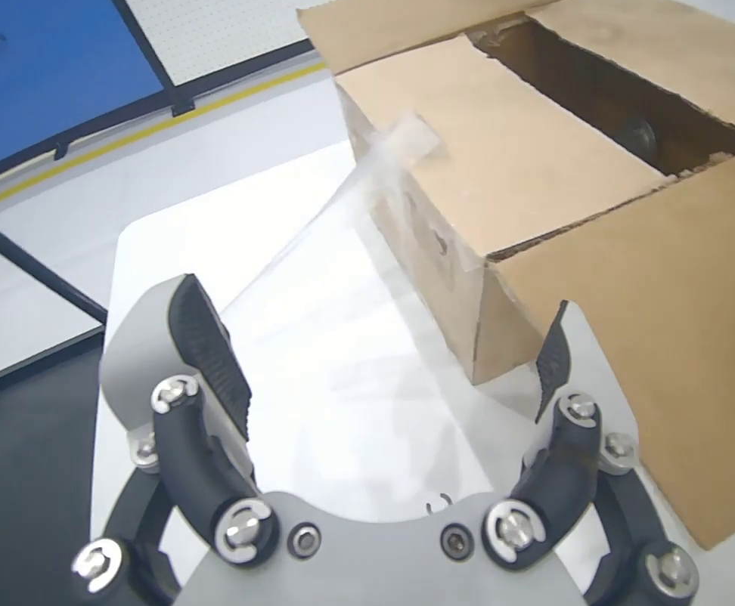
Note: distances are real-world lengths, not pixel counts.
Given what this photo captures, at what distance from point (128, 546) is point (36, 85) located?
2.48m

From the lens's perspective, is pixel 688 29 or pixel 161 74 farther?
pixel 161 74

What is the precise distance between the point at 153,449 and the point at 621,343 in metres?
0.15

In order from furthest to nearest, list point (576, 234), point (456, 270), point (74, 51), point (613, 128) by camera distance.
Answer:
point (74, 51)
point (613, 128)
point (456, 270)
point (576, 234)

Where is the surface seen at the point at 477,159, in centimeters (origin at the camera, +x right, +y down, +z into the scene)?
(6.4, -8.3, 20.4)

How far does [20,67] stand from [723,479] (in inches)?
100.68

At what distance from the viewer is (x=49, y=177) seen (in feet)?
5.92

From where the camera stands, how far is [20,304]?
4.283 feet

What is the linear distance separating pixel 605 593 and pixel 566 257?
0.13 metres

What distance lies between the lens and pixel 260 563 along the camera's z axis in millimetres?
57

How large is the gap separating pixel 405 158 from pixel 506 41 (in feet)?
0.68

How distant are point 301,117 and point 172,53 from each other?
0.81 meters

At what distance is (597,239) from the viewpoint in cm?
15.7

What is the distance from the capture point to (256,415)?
1.036 ft

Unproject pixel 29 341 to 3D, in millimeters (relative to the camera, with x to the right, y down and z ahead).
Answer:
(-1138, 130, 1196)

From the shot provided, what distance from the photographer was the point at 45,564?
472 millimetres

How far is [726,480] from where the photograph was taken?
105mm

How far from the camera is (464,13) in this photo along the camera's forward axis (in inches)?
11.93

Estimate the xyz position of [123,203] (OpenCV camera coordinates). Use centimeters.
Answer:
(-107.6, -43.7, 156.5)

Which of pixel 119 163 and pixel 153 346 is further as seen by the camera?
pixel 119 163

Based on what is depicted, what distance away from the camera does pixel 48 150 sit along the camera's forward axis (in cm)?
186.5

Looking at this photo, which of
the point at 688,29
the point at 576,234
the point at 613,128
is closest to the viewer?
the point at 576,234

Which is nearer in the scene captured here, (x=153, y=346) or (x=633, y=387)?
(x=153, y=346)
